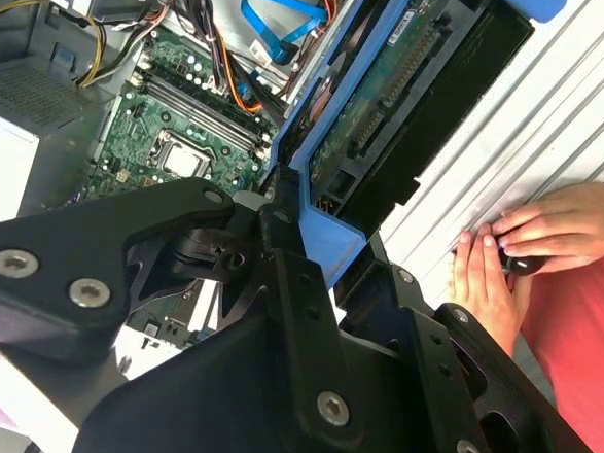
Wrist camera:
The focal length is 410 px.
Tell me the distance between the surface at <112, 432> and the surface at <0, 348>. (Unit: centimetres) It comes to 2.5 centimetres.
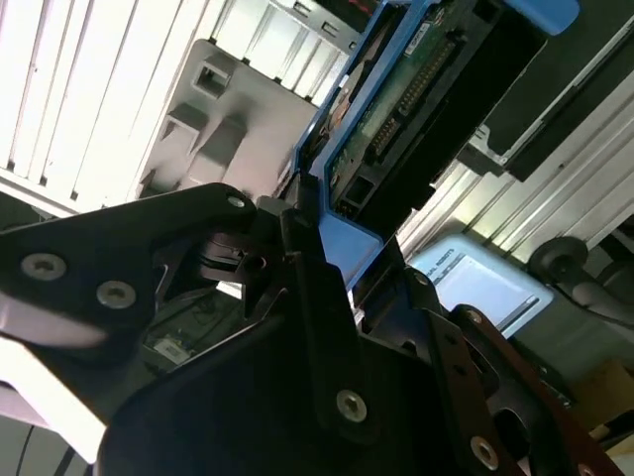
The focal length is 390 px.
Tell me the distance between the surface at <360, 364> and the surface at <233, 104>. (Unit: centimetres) It comes to 42.6 centimetres.
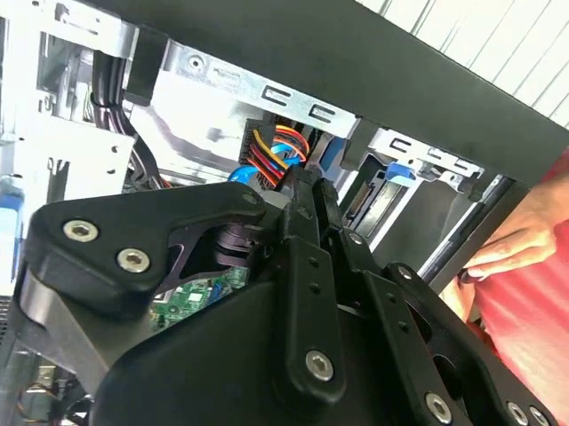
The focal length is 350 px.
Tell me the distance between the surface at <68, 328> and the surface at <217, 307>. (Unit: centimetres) It comes to 2.9 centimetres.
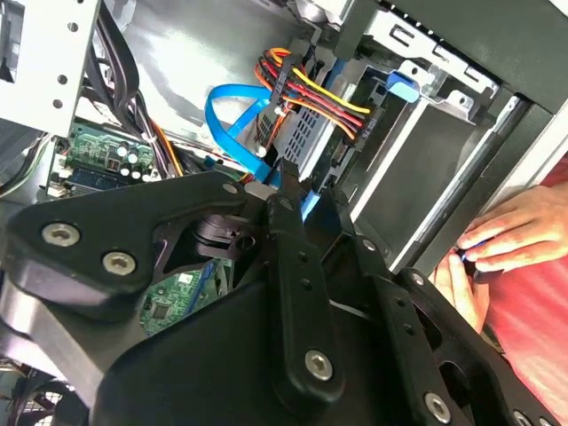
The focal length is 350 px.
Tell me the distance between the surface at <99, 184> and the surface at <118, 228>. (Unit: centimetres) It comes to 24.1 centimetres.
